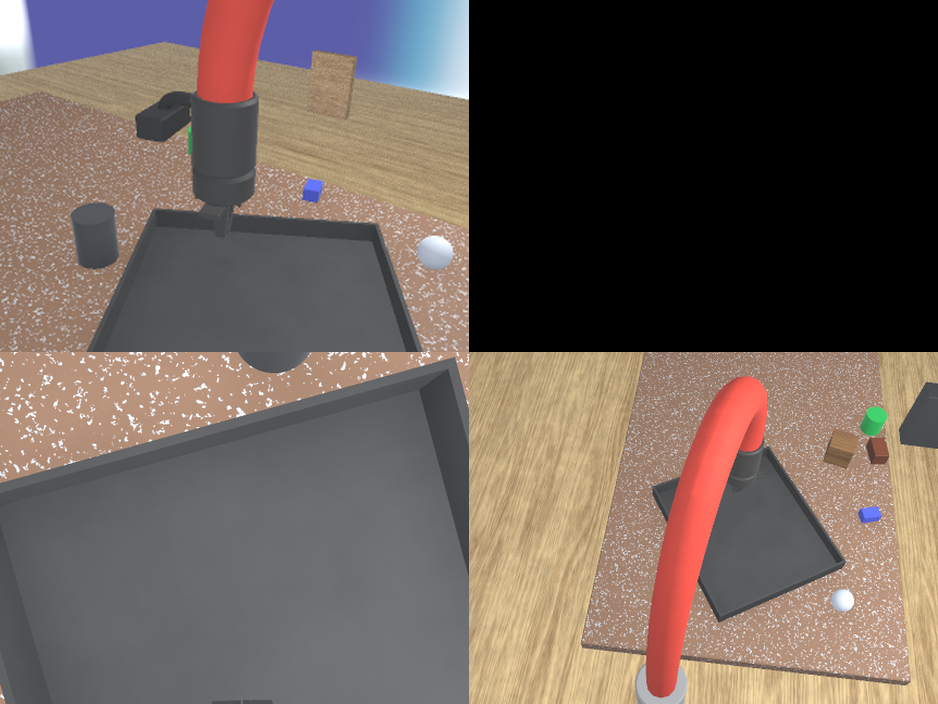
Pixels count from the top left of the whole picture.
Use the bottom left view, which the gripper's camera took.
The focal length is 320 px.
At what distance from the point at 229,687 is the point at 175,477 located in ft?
0.438

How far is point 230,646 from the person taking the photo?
19.8 cm

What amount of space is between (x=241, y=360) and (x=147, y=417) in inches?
2.66

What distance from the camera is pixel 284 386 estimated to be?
19.9 cm

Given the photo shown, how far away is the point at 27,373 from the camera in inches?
7.81

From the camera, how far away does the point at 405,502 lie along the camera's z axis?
0.197 m

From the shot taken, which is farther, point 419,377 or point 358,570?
point 358,570

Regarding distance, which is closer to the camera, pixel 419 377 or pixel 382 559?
pixel 419 377

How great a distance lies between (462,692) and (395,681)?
4.3 centimetres

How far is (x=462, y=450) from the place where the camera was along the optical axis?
17.6 centimetres

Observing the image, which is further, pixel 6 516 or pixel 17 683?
pixel 6 516

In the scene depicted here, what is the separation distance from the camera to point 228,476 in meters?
0.197

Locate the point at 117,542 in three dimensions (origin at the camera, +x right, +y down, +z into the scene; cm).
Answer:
(-7.2, 0.9, 19.7)

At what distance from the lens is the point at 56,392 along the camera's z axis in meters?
0.198

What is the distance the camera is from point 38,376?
198 mm

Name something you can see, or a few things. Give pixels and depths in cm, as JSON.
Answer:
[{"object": "tray", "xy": [251, 558], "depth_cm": 19.7}]

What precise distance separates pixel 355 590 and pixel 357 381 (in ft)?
0.426

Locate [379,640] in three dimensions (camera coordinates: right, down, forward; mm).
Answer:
(90, 70, 198)
